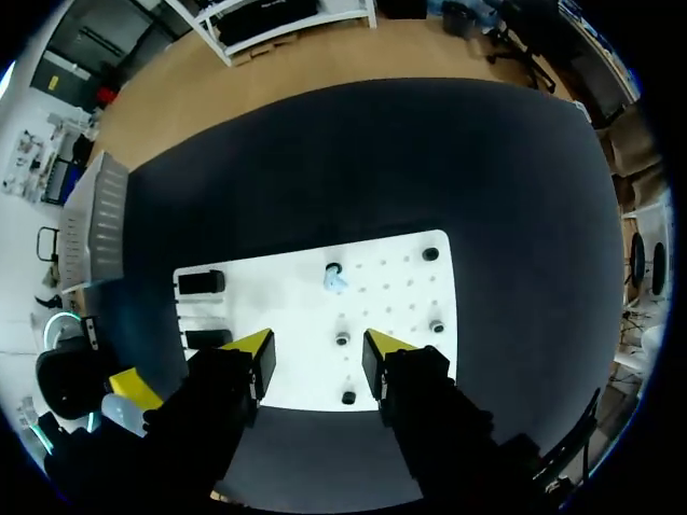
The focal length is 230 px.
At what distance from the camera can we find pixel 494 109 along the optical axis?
182 millimetres

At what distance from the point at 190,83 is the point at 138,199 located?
1.941 m

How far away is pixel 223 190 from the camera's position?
0.222m

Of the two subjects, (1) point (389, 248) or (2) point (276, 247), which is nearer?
(1) point (389, 248)

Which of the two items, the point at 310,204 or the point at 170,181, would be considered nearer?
the point at 310,204

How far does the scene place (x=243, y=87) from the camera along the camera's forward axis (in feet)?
3.572

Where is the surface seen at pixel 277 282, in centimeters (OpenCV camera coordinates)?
(-5.9, 2.3, 20.0)

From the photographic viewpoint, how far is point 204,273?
196mm

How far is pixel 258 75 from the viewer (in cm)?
107.9

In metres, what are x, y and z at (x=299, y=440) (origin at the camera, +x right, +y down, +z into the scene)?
(-0.046, 0.211, 0.196)

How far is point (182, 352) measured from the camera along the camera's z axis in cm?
22.1

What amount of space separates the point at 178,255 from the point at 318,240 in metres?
0.182

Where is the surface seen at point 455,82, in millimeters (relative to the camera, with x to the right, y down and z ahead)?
(141, -209, 190)

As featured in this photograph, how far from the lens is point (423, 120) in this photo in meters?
0.194

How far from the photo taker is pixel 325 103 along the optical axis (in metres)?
0.211

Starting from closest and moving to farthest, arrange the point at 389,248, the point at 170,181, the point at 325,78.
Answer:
the point at 389,248 → the point at 170,181 → the point at 325,78

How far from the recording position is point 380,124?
20.1 cm

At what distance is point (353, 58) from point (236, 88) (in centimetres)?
79.2

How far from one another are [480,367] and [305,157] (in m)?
0.271

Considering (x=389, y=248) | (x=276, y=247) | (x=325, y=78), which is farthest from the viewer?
(x=325, y=78)

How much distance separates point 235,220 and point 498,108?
333 mm

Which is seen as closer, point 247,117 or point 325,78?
point 247,117

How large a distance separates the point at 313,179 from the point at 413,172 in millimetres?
95
